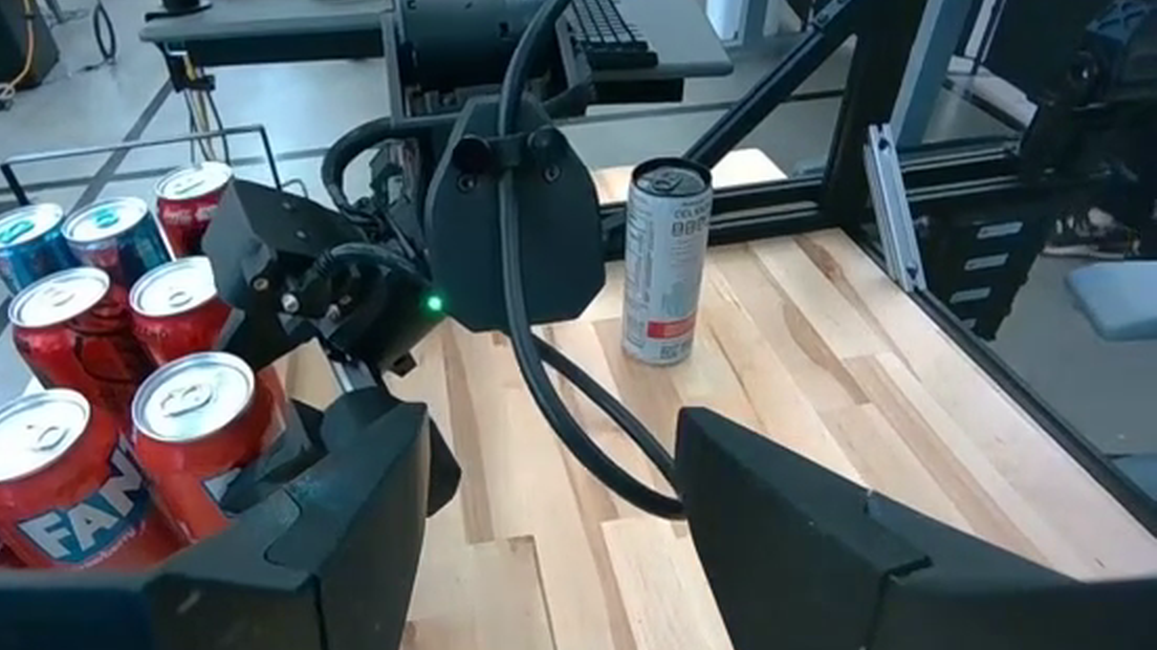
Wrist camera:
A card covers exactly one half of the image, right or left. Which half must it be if the shelved can @ (17, 237) is showing?
right
If the image were cropped to keep only x < width / 2, would the shelved can @ (17, 237) be cut out?
no
